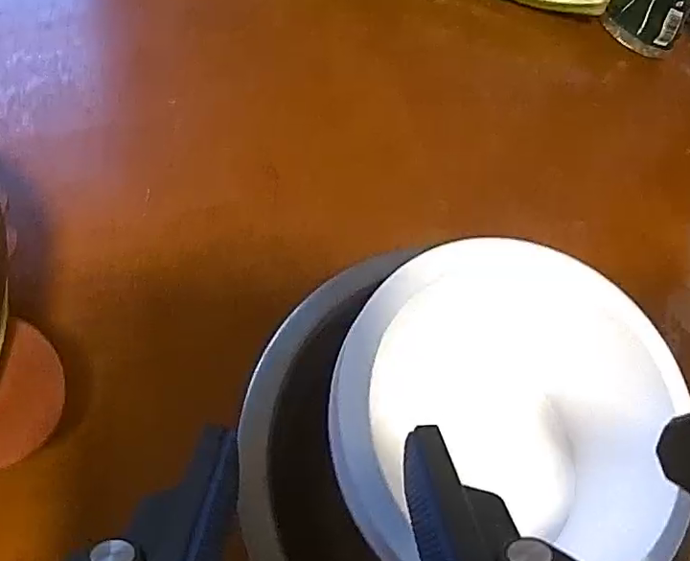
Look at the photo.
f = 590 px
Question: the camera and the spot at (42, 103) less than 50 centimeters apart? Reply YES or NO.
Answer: YES

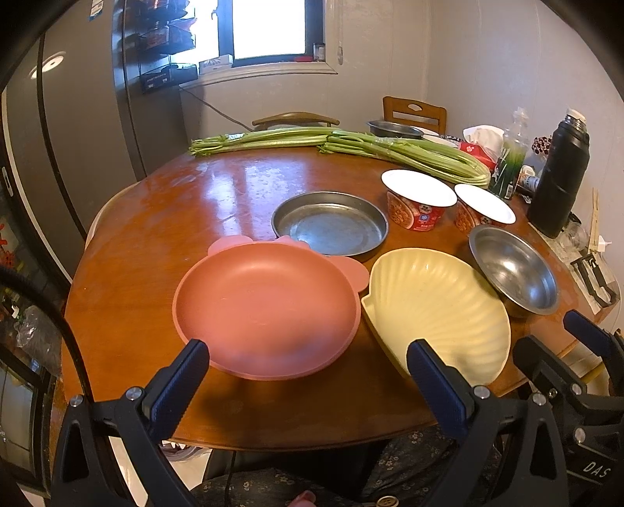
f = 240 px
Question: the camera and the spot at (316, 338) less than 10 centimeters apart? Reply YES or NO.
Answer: NO

